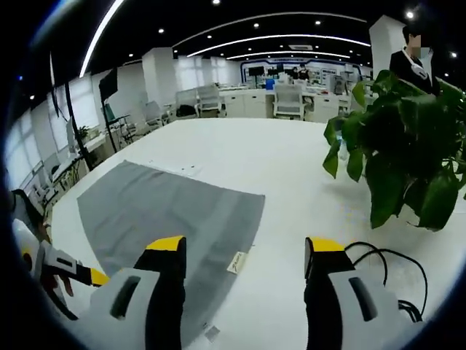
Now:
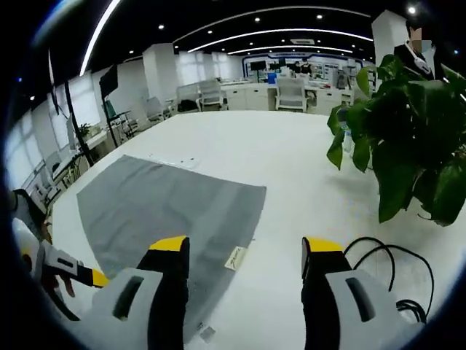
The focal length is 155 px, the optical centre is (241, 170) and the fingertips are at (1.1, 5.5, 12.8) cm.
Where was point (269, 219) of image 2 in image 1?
[268, 226]
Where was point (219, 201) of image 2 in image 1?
[220, 208]
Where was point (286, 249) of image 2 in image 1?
[286, 253]
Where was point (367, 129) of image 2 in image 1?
[362, 141]
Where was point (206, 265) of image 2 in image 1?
[210, 268]
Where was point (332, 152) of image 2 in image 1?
[328, 161]
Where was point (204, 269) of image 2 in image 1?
[208, 272]
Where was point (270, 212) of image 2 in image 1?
[269, 219]
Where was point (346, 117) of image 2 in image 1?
[342, 129]
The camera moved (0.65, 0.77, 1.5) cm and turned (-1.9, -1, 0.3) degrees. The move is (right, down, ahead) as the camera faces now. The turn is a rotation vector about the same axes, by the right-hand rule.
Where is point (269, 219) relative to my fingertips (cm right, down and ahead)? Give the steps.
In image 1: (268, 226)
Lens distortion: small
Corrected for the turn = (268, 226) rotated by (1.9, 1, -0.3) degrees = (271, 220)
Shift in x = 271 − 269 = 2 px, too small to triangulate
Depth ≈ 25.1 cm
Right of the camera ≈ 4.7 cm
Down from the camera ≈ 8.3 cm
Offset = (right, down, depth) − fingertips = (4.7, 8.3, 25.1) − (1.1, 5.5, 12.8) = (3.6, 2.8, 12.3) cm
Between the fingers? no
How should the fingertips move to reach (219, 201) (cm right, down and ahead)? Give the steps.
In image 1: (220, 208)
Lens distortion: small
Corrected for the turn = (220, 208) rotated by (1.9, 1, -0.3) degrees = (223, 203)
Shift in x = 223 − 219 = 4 px, too small to triangulate
Depth ≈ 30.0 cm
Right of the camera = (x − centre x) × depth / focal length = (219 − 241) × 30.0 / 155 = -4.3 cm
Down from the camera = (y − centre y) × depth / focal length = (201 − 170) × 30.0 / 155 = 6.0 cm
Offset = (right, down, depth) − fingertips = (-4.3, 6.0, 30.0) − (1.1, 5.5, 12.8) = (-5.4, 0.5, 17.2) cm
Between the fingers? no
